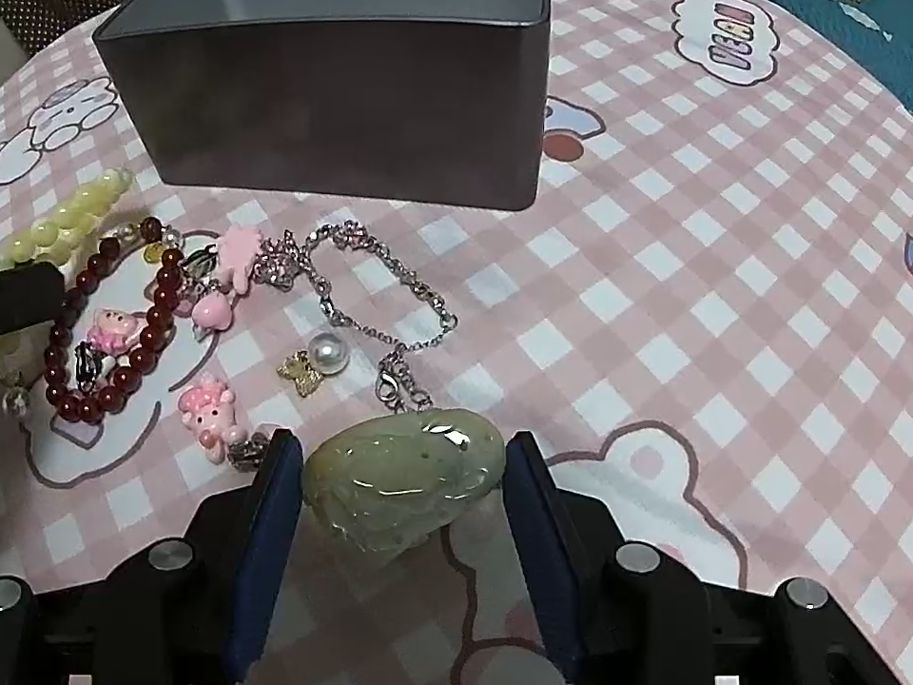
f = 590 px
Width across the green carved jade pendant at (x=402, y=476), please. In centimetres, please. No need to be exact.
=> 3 centimetres
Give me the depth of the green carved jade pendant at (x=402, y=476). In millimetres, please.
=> 117 millimetres
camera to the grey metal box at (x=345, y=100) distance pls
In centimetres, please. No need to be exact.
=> 16 centimetres
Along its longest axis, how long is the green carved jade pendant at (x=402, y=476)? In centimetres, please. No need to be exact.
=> 4 centimetres
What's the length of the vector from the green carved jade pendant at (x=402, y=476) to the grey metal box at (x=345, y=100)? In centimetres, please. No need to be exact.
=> 10 centimetres
